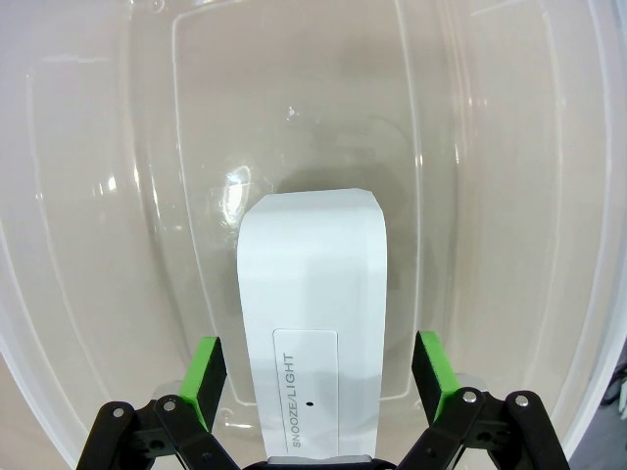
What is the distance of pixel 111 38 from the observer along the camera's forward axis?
0.487 ft

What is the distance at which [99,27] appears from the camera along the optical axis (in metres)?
0.146

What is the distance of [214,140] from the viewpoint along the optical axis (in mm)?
165

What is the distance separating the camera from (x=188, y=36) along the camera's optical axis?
0.149 meters

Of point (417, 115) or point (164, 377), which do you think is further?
point (164, 377)

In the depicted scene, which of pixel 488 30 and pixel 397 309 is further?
pixel 397 309

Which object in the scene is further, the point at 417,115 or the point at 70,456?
the point at 417,115

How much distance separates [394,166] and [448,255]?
54 mm

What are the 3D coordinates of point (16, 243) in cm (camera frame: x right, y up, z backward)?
(-12.2, 0.0, -11.0)

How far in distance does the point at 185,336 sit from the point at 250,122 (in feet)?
0.421

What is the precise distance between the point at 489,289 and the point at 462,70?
11.3 cm

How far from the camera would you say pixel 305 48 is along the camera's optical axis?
15.0 centimetres

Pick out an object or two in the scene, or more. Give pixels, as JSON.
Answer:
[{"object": "bare white clock", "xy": [312, 295]}]

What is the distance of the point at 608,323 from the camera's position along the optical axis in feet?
0.277

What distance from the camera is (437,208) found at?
0.170 m

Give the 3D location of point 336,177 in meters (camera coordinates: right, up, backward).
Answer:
(0.011, 0.031, -0.168)

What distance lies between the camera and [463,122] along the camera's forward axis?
15.5 cm

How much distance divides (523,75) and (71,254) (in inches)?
10.56
